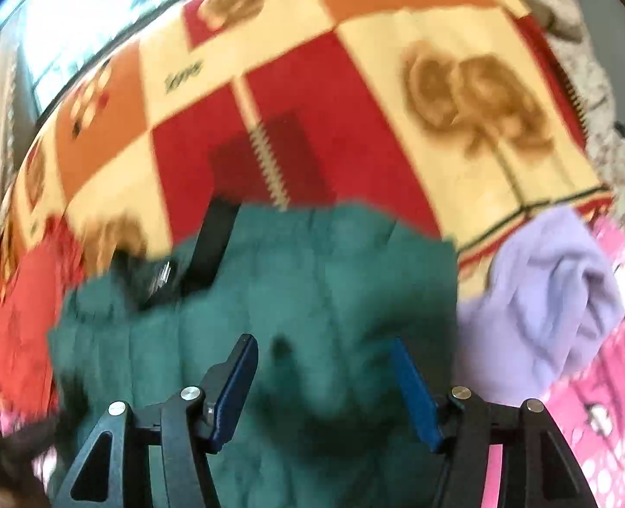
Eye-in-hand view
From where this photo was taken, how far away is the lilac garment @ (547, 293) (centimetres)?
15.9 cm

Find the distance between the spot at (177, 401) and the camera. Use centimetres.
6.4 cm

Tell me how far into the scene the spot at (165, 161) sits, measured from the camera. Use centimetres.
27.5 cm

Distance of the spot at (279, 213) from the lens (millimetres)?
222 mm

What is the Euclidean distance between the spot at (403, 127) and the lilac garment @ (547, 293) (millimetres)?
204 mm

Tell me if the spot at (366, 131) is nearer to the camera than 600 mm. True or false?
true

